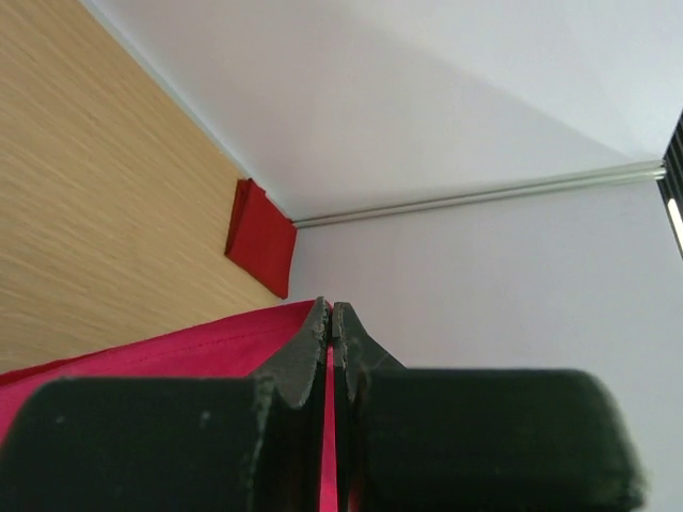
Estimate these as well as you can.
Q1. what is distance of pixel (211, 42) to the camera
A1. Approximately 74 centimeters.

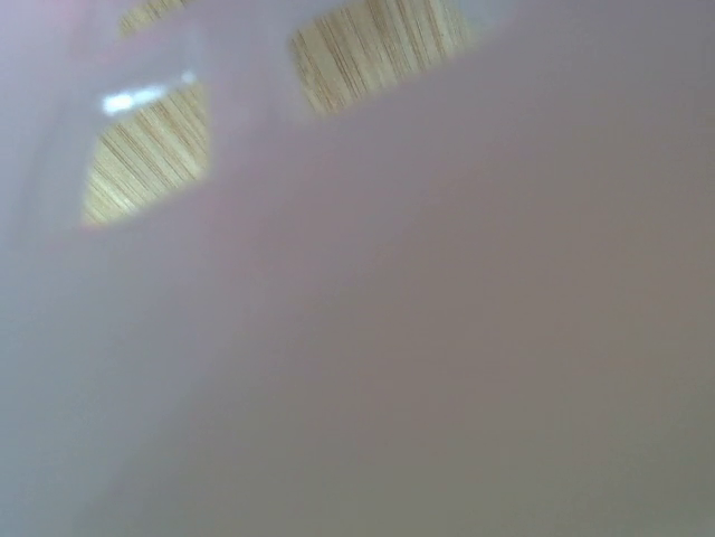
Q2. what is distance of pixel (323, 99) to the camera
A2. Approximately 11 centimeters.

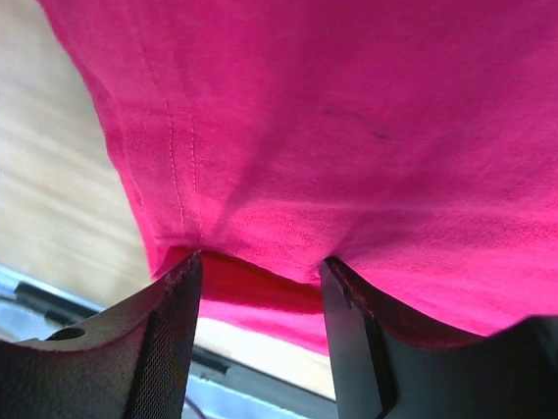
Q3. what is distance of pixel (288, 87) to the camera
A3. Approximately 9 centimeters.

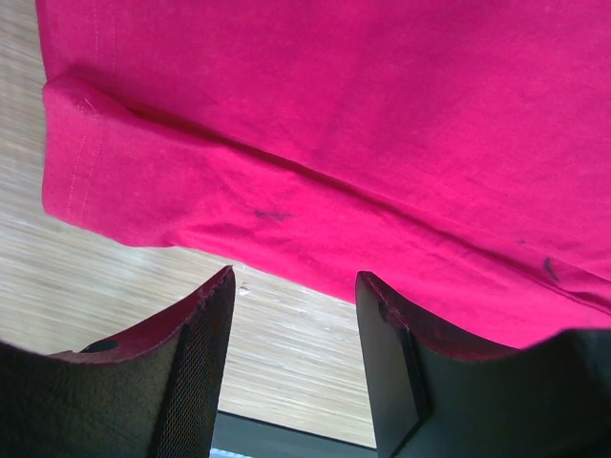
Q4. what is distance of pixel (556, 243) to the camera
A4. Approximately 20 centimeters.

